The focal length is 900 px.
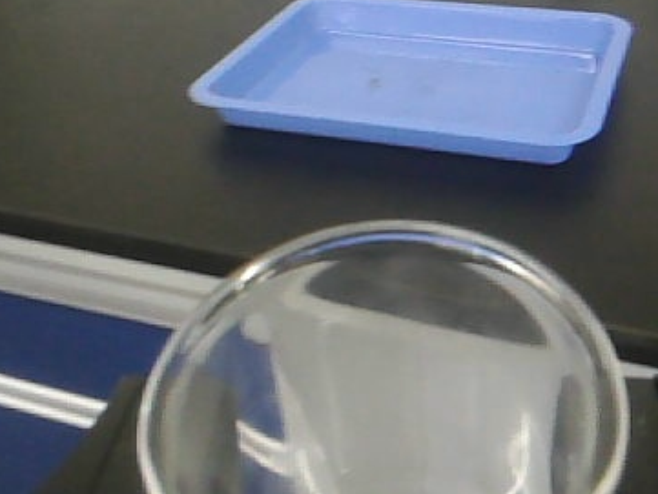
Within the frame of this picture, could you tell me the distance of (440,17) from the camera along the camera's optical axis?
33.36 inches

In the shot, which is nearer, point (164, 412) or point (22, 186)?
point (164, 412)

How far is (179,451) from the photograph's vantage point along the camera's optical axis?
0.327 feet

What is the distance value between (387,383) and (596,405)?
33 millimetres

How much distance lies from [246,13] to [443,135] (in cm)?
39.2

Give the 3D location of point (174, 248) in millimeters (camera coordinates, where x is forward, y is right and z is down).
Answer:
(606, -101, 1)

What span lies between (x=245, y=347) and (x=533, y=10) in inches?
30.53

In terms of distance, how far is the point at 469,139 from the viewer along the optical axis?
64.1cm

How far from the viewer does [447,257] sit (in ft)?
0.39

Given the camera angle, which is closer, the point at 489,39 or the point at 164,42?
the point at 489,39

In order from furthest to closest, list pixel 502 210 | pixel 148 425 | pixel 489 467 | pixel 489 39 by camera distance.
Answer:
pixel 489 39
pixel 502 210
pixel 489 467
pixel 148 425

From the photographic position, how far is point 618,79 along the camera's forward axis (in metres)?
0.75

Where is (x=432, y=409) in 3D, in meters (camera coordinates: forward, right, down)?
(0.125, 0.014, 0.022)

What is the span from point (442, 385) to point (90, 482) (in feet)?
0.16

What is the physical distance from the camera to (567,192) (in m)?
0.61

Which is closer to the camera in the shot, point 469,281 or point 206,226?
point 469,281

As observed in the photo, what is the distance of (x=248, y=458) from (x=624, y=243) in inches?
19.30

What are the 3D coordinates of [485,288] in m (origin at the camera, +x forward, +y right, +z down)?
(0.118, 0.021, 0.006)

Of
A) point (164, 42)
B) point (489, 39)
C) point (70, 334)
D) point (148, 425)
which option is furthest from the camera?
point (164, 42)

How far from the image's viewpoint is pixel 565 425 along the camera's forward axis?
0.11m

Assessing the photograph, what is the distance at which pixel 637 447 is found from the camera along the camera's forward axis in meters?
0.10

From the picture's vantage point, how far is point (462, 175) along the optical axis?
64.2 centimetres

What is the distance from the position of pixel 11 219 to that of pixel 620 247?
0.42 m
